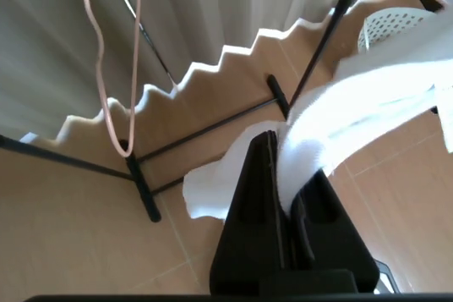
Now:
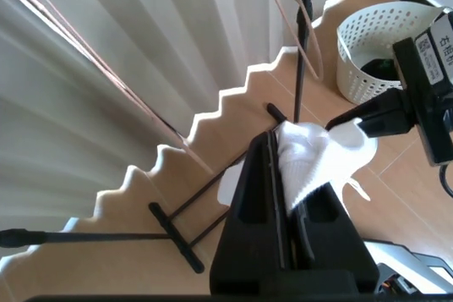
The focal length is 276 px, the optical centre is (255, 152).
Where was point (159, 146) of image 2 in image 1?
[146, 86]
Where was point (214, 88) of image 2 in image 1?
[220, 41]
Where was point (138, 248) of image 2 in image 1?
[97, 182]
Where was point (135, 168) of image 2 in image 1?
[115, 102]
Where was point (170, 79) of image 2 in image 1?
[178, 16]
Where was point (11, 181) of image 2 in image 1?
out of view
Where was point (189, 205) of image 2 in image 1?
[162, 153]
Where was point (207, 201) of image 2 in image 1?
[182, 155]
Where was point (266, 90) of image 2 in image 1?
[271, 59]
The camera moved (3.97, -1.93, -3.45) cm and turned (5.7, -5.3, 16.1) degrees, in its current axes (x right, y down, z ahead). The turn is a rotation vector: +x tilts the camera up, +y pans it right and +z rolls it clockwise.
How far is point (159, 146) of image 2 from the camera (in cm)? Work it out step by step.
Same point in image 1: (146, 86)
Lens distortion: small
Corrected for the turn = (146, 86) rotated by (-5.7, 5.3, -16.1) degrees = (166, 143)
Disparity in x = 166 − 159 = 7 px, too small to triangulate
Depth ≈ 135.9 cm
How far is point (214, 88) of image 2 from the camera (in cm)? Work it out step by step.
Same point in image 1: (220, 41)
Lens distortion: small
Corrected for the turn = (220, 41) rotated by (-5.7, 5.3, -16.1) degrees = (222, 82)
Disparity in x = 222 − 214 = 8 px, too small to triangulate
Depth ≈ 130.3 cm
